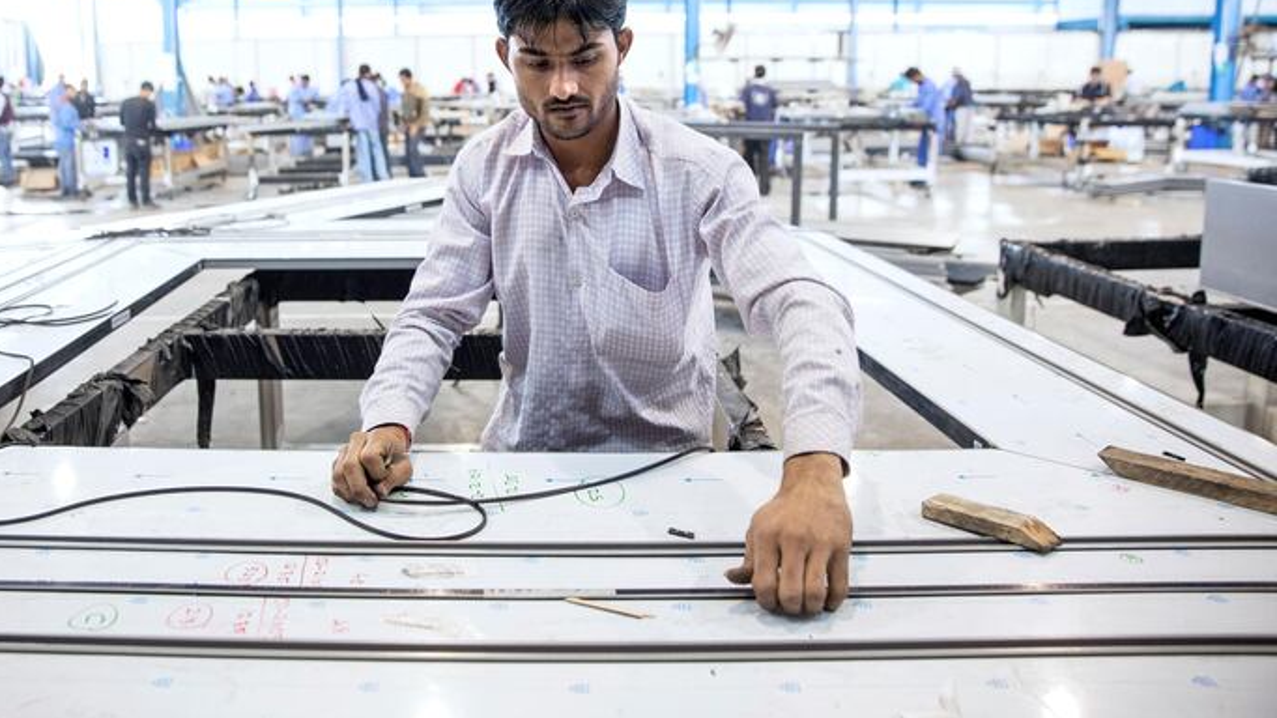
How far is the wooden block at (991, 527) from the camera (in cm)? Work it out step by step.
Endpoints: (922, 502), (1061, 542)
Actual size ≈ 16.8 cm
Apparent size = √((1061 - 922)² + (542 - 502)²) = 145 px
Focal length ≈ 920 px
Distance from the camera = focal length · actual size / apparent size = 920 · 16.8 / 145 = 106.6 cm
